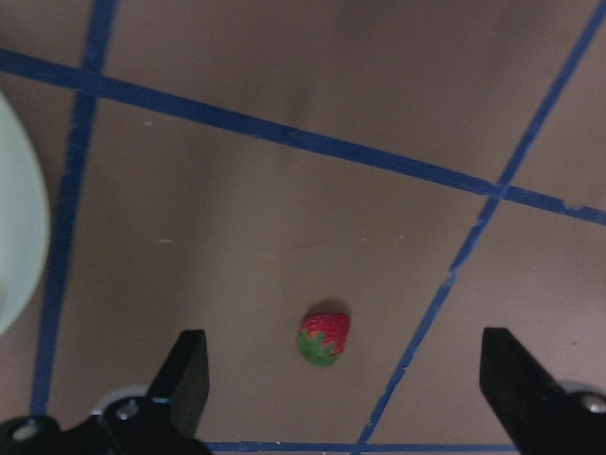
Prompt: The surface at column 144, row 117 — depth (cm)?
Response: 22.0

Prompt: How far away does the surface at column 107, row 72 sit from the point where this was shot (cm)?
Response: 20.8

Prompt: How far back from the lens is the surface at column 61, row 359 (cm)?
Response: 27.5

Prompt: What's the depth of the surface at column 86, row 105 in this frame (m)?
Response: 0.212

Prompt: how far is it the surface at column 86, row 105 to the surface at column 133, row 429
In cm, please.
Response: 16.7

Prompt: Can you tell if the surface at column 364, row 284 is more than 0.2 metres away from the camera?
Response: yes

